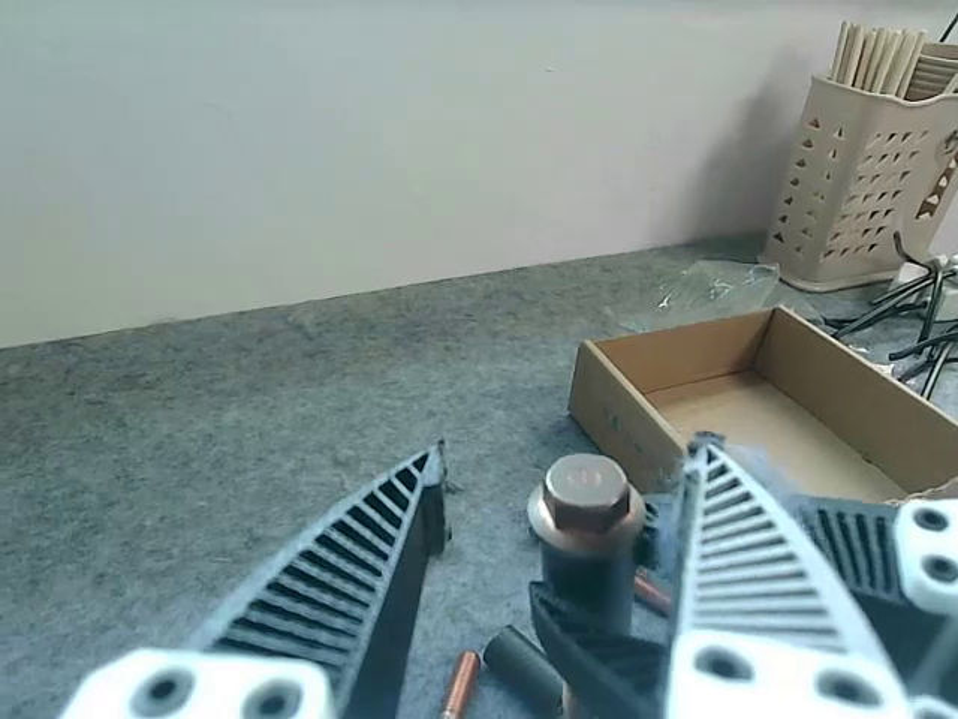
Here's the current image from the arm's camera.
camera to the sleeve distance pls
In cm, please.
12.2
Find the true width of the sleeve. In cm, please.
1.9
Along whichever side is longest, how long is the sleeve (cm)?
2.8
